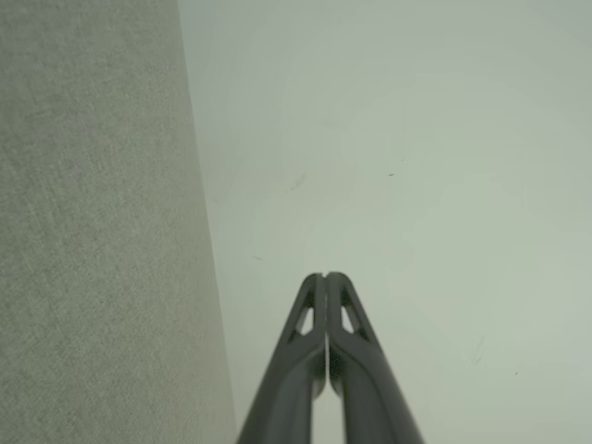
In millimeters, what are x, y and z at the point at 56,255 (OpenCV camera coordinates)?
(-98, 14, 157)

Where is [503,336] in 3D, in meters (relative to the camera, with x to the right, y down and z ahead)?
(0.412, 0.230, 0.734)

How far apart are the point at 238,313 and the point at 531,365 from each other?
622mm

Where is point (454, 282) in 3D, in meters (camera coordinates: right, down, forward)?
(0.304, 0.117, 0.719)

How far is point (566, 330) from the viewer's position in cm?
72.3

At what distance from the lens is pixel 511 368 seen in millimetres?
737

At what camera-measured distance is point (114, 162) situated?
18.6 cm

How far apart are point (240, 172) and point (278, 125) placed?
11.2 cm

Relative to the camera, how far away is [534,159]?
60.0cm

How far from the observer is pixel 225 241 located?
759 mm

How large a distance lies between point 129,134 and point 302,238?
1.779 ft

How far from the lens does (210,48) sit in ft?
1.94

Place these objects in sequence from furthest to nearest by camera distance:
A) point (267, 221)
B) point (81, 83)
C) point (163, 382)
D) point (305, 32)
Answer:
point (267, 221) > point (305, 32) > point (163, 382) > point (81, 83)

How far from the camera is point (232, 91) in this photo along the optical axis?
0.62 meters

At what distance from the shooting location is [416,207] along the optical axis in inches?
26.23

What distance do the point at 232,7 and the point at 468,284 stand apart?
2.061 ft

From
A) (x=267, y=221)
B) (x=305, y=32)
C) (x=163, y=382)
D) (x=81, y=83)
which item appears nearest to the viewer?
(x=81, y=83)

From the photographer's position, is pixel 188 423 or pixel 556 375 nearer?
pixel 188 423

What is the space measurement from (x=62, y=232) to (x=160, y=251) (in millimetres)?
107

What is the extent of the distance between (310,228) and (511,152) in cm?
36.5

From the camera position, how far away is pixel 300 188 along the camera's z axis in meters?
0.68

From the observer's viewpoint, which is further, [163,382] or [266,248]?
[266,248]

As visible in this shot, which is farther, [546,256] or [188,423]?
[546,256]
